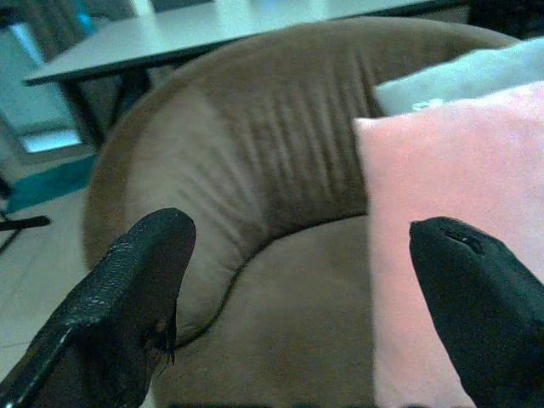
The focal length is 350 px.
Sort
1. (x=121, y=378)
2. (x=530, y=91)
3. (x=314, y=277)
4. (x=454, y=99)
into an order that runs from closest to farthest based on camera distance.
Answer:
(x=121, y=378) → (x=530, y=91) → (x=454, y=99) → (x=314, y=277)

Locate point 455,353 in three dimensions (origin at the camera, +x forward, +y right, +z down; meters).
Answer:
(0.081, 0.042, 0.035)

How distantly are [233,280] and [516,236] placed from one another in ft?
1.577

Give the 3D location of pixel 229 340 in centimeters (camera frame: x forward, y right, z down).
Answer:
(56.8, -7.7, 22.4)

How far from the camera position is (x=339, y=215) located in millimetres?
754

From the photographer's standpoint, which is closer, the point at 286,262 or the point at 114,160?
the point at 114,160

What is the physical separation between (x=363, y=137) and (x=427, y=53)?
31.4 cm

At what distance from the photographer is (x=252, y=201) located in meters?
0.673

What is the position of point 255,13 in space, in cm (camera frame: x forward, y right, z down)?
(92.9, -5.5, -51.5)

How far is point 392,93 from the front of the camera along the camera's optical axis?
59.3 centimetres

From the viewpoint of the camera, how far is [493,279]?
6.9cm

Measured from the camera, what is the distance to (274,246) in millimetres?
732

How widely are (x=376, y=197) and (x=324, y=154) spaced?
267mm

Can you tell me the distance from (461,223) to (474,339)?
0.089 ft

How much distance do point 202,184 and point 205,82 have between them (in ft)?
0.628

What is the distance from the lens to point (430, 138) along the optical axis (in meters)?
0.388

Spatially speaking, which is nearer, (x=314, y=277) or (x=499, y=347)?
(x=499, y=347)

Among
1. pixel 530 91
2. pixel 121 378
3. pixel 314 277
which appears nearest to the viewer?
pixel 121 378

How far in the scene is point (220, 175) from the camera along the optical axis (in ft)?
2.039

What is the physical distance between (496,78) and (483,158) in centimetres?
21.7

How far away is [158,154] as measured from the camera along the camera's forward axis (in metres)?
0.547

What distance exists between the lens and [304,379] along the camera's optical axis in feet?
1.598

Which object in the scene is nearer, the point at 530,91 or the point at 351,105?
the point at 530,91
